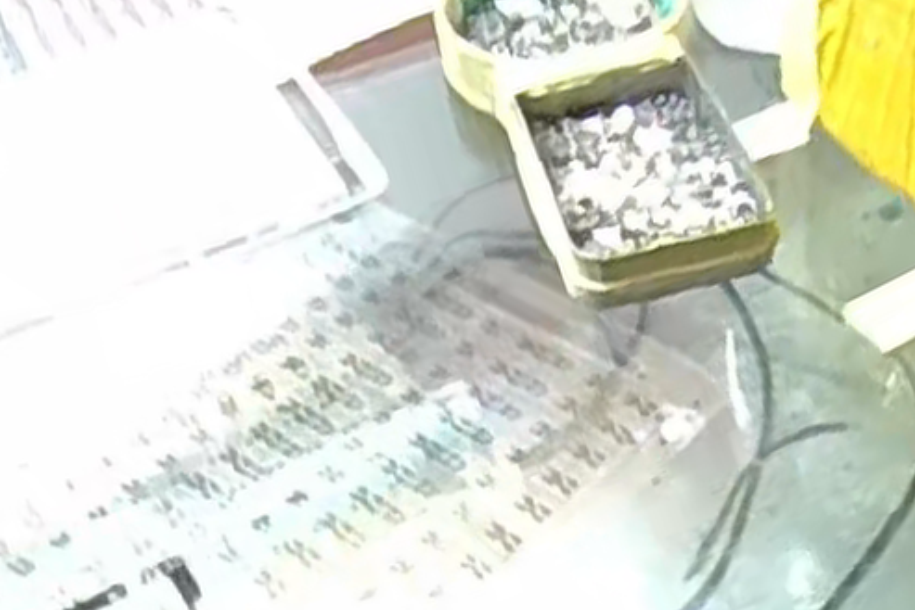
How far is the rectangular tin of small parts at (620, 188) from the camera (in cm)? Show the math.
Endpoints: (595, 55), (680, 292)
True size: about 7.2 cm
Apparent size = sqrt((680 - 595)^2 + (292 - 55)^2) = 252 px
Focal length: about 1360 px
Depth = focal length * true size / apparent size = 1360 * 7.2 / 252 = 38.9 cm
